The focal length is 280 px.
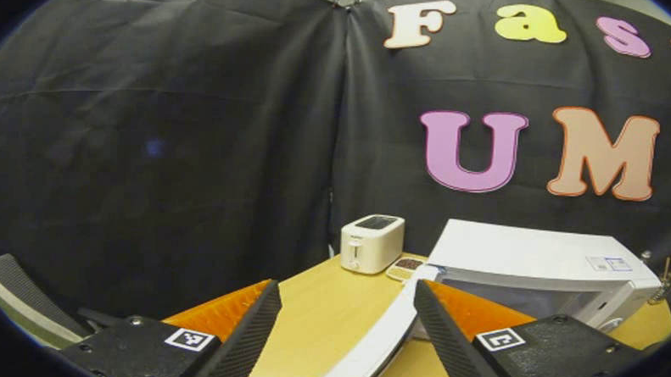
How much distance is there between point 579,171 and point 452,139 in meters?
0.410

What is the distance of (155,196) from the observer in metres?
0.615

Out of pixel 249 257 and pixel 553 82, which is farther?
pixel 249 257

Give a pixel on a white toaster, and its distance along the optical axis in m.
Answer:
[372,244], 0.678 m

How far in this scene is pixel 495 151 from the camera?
26.40 inches

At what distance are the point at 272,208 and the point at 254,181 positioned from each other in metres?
0.125

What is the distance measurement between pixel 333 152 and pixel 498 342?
963 millimetres

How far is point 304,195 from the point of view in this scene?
0.965 meters

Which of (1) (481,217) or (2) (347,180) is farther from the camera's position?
(2) (347,180)

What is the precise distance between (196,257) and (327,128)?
2.233 feet

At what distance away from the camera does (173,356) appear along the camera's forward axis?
5.5 cm

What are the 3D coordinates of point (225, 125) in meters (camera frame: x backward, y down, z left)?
(-0.725, -0.205, 0.324)

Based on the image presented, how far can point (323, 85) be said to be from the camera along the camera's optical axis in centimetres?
92.9

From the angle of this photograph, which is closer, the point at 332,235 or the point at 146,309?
the point at 146,309

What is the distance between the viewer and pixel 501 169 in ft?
2.186

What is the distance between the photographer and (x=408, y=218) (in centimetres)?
84.2

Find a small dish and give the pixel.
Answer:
[405, 266]

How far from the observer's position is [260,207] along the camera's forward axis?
85.1cm

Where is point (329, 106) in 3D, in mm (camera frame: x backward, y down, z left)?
(-969, -348, 24)
